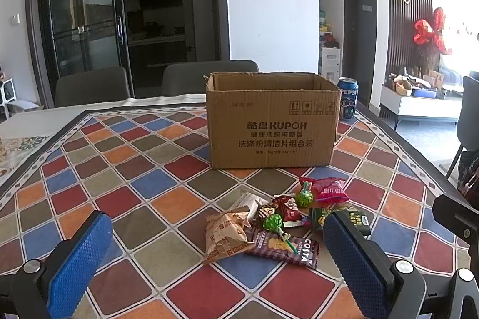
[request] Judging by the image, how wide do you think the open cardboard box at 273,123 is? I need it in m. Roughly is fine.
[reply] 0.23
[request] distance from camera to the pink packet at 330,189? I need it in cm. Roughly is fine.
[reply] 36
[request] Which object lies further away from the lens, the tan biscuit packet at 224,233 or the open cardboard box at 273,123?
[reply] open cardboard box
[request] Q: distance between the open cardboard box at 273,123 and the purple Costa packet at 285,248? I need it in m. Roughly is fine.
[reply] 0.21
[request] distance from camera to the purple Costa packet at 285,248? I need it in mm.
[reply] 290
